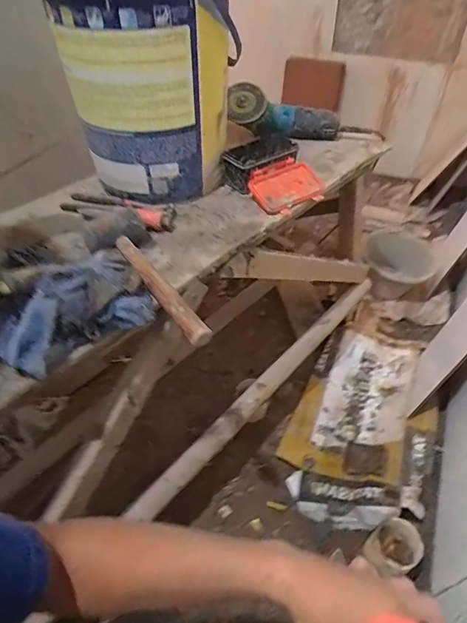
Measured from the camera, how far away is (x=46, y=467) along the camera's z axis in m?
0.888

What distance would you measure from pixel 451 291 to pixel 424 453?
2.137ft

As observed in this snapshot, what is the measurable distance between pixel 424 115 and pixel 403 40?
32.5 centimetres

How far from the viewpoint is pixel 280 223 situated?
2.462 ft

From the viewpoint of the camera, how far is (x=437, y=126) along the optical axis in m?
1.847

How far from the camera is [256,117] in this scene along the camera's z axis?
91.7cm

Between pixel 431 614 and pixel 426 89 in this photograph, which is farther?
pixel 426 89

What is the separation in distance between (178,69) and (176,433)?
959 mm

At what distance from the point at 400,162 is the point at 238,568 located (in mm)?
2038

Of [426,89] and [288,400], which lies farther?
[426,89]

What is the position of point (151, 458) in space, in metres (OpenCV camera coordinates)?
(-0.234, 0.420, 1.180)

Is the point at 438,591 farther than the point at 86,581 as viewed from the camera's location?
Yes

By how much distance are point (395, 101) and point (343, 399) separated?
1377mm

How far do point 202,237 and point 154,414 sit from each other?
71.1 cm

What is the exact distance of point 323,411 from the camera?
1196mm

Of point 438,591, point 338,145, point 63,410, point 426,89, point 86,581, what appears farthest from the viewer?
point 426,89

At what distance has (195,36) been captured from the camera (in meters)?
0.592

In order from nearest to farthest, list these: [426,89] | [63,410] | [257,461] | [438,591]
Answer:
[438,591] < [257,461] < [63,410] < [426,89]

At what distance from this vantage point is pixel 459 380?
1.059 metres

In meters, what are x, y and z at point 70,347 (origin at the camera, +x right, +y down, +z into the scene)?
(-0.211, 0.046, 0.534)

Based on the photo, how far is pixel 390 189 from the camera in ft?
6.466

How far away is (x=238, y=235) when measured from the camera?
2.286 feet

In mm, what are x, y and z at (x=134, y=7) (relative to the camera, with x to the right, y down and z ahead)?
(-127, -388, 527)
